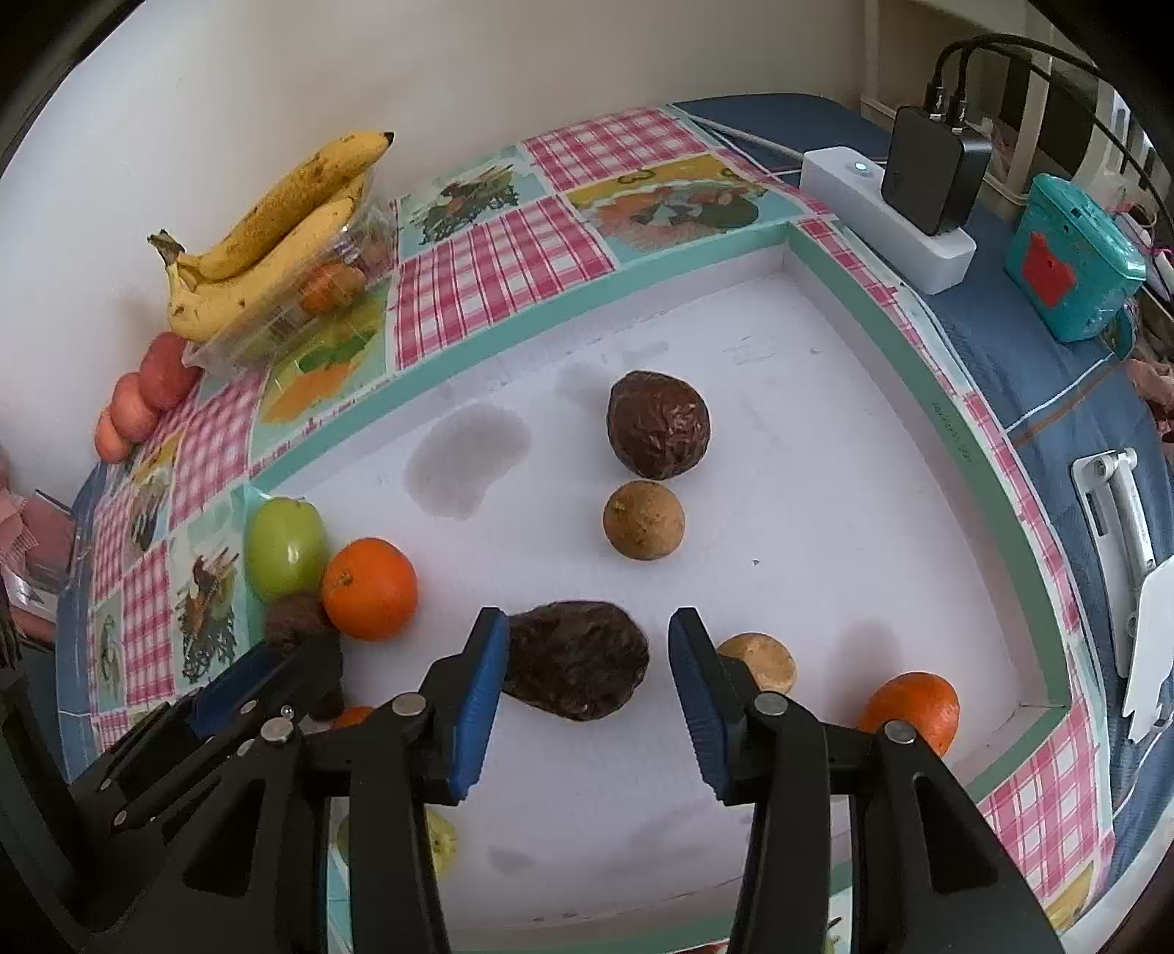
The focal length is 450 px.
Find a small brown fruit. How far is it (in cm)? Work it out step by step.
Position in the image: (642, 514)
Opposite edges: (602, 520), (684, 520)
Size in pixels = 684 − 602 = 82 px
Actual size ≈ 2.6 cm
Distance = focal length × actual size ÷ size in pixels = 450 × 2.6 ÷ 82 = 14.3 cm
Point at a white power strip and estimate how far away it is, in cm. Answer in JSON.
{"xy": [837, 177], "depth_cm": 17.7}
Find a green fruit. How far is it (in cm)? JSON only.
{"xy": [287, 551], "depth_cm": 15.7}
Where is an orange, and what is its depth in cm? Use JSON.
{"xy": [368, 584], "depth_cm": 14.4}
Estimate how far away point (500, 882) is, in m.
0.123
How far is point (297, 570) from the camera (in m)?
0.160
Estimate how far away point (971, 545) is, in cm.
12.3
